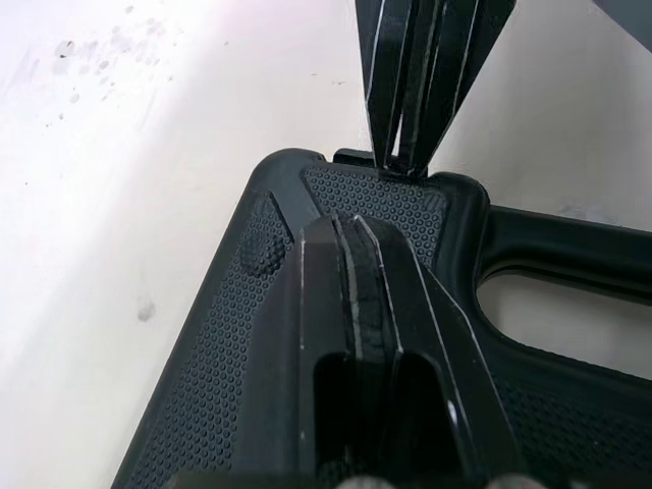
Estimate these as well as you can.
Point 490,264 or point 508,385, which one's closer?
=> point 508,385
Point 429,139 vs point 610,458: is the first one nearer the camera? (yes/no)
=> no
I need to know: is point 430,88 over 23 centimetres from the camera? (yes/no)
=> no
